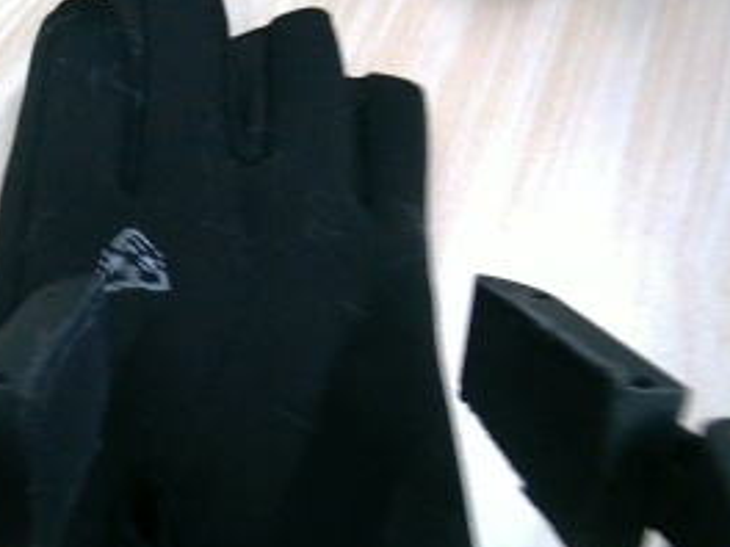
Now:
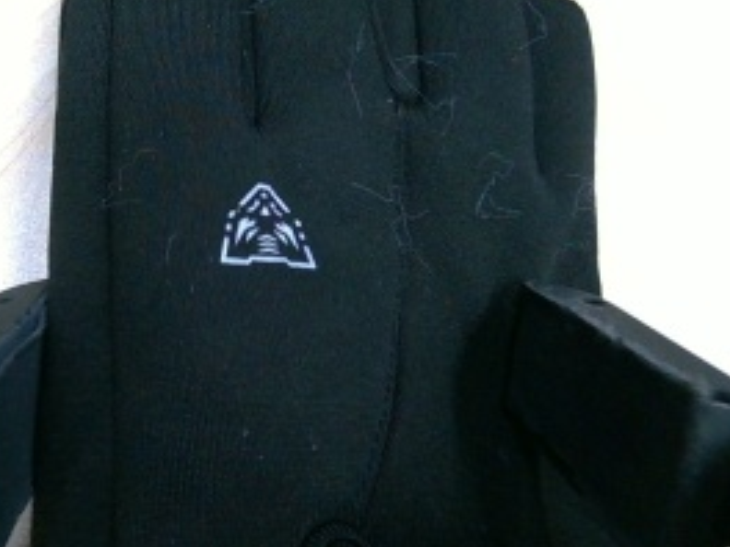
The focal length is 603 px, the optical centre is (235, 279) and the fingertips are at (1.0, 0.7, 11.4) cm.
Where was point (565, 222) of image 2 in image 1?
[393, 239]
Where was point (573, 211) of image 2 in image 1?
[401, 230]
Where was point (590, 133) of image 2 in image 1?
[419, 172]
